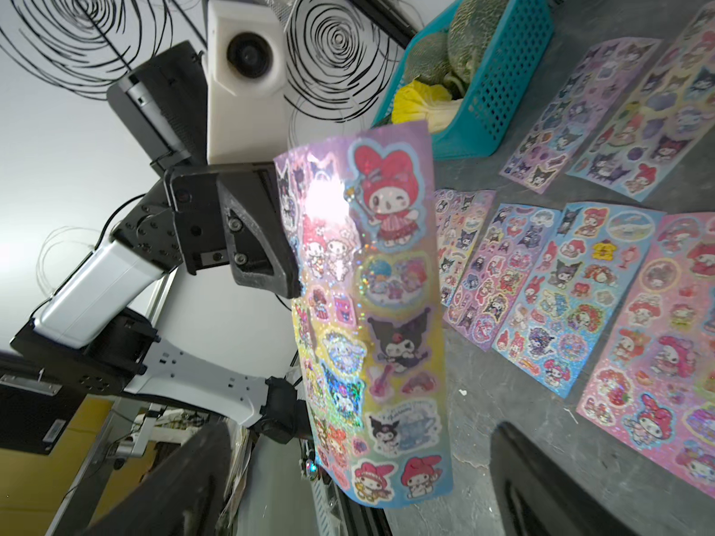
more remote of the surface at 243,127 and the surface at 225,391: the surface at 225,391
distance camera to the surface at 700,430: 0.191 meters
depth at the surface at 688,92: 0.265 meters
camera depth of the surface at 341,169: 0.096 meters
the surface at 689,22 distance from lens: 0.284 meters
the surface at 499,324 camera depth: 0.343 meters
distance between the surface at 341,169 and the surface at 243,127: 0.108 meters
